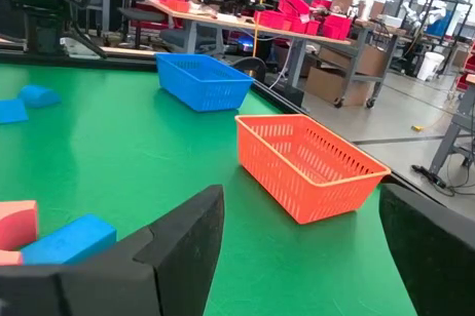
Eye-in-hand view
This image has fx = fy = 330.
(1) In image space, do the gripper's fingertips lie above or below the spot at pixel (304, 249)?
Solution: above
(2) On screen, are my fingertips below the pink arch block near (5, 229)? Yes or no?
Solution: no
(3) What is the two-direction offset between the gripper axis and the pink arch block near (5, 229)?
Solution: 18.0 centimetres left; 7.1 centimetres down
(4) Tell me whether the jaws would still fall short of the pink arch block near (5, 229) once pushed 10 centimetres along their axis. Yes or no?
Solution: no
